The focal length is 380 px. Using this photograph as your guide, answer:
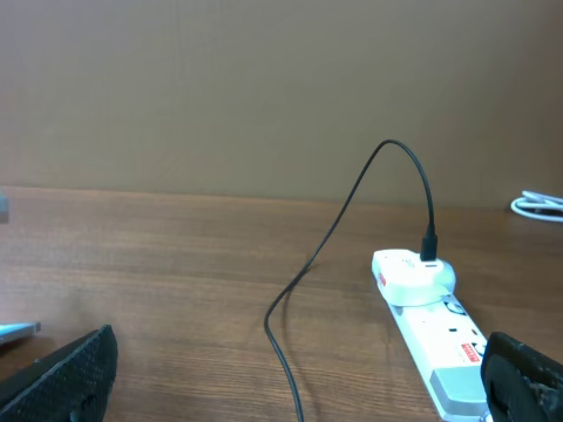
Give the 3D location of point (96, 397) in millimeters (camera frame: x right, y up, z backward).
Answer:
(-42, -43, -89)

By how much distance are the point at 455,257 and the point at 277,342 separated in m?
0.275

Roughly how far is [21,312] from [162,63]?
15.20 inches

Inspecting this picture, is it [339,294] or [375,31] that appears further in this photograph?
[375,31]

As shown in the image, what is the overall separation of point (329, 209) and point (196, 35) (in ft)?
1.078

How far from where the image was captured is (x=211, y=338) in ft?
1.175

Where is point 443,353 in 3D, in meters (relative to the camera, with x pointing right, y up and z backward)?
(0.133, -0.116, -0.303)

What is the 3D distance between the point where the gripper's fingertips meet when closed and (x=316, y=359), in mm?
258

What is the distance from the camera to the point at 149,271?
0.457 m

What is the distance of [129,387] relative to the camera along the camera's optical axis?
0.310m

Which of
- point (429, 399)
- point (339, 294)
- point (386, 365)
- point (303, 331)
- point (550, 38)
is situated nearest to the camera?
point (429, 399)

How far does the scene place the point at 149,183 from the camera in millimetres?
678

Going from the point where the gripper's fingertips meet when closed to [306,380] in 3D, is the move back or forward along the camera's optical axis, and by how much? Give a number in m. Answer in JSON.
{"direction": "forward", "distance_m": 0.219}

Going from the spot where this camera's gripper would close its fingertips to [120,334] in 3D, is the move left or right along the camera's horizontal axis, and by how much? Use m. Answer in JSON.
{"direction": "left", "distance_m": 0.155}

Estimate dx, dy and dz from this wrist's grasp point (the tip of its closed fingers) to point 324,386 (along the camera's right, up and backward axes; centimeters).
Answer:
(3.1, -10.8, -21.2)

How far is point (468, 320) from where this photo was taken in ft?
1.123

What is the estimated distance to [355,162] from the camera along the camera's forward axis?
61.8 centimetres

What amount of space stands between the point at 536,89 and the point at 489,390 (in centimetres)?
59.4

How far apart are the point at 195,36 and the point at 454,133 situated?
1.370ft

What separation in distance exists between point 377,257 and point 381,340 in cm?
10.1

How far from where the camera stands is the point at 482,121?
56.5 cm

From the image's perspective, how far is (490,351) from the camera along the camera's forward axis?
0.294 ft

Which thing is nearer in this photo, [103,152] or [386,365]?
[386,365]

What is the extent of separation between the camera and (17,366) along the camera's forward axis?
330mm

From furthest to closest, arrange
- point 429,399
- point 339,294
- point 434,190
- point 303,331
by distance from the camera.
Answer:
point 434,190, point 339,294, point 303,331, point 429,399

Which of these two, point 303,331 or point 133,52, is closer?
point 303,331

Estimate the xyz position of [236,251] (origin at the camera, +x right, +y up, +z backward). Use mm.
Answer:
(-58, -52, -498)
